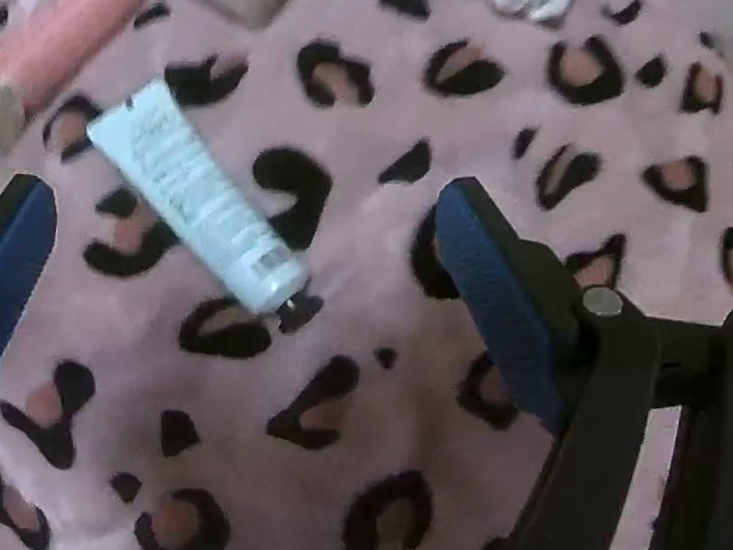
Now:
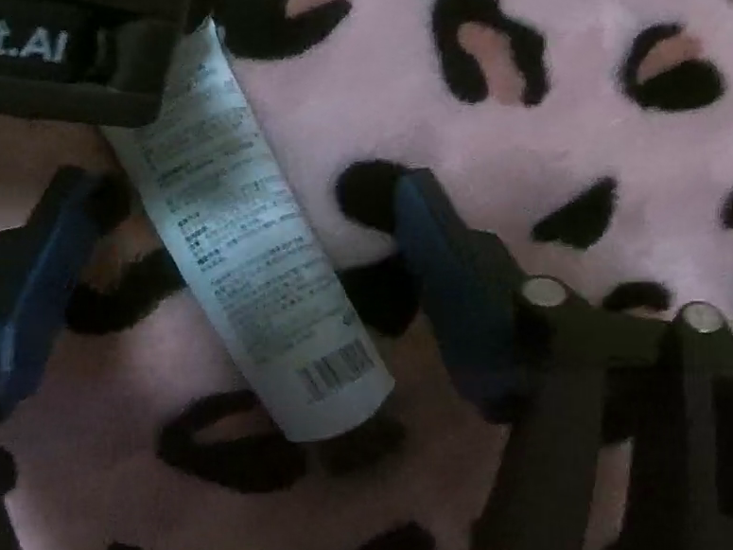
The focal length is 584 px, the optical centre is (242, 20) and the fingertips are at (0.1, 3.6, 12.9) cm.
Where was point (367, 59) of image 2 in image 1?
[261, 95]
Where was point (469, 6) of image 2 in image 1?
[320, 54]
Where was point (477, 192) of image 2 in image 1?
[338, 160]
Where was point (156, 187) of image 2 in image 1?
[152, 185]
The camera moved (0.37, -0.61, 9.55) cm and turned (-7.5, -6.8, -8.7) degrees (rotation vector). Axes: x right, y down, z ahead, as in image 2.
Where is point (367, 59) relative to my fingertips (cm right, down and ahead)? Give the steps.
Match in image 1: (261, 95)
Lens distortion: small
With the camera's turn undone = (261, 95) rotated by (7.5, 6.8, 8.7) degrees = (325, 26)
Shift in x = 325 - 367 = -42 px
Pixels from centre = 325 - 242 = 83 px
Depth = (focal length * move right - pixels from centre * move ahead) / shift = (584 * 0.37 - 83 * 9.55) / (-42) = (216.08 - 792.65) / (-42) = -576.57 / (-42) = 13.7 cm
Right of the camera = (x - centre x) * depth / focal length = (367 - 242) * 13.7 / 584 = 2.9 cm
Down from the camera = (y - centre y) * depth / focal length = (59 - 20) * 13.7 / 584 = 0.9 cm
From the fingertips = (right, down, depth) - fingertips = (2.9, 0.9, 13.7) - (0.1, 3.6, 12.9) = (2.8, -2.7, 0.8) cm
Would the fingertips close on that exact spot? no
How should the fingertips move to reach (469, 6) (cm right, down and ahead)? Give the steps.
Match in image 1: (320, 54)
Lens distortion: too large to triangulate
Depth by eye ≈ 13.6 cm
Right of the camera ≈ 5.6 cm
Down from the camera ≈ -0.4 cm
From the fingertips = (right, down, depth) - fingertips = (5.6, -0.4, 13.6) - (0.1, 3.6, 12.9) = (5.5, -4.0, 0.7) cm
Would the fingertips close on that exact spot? no
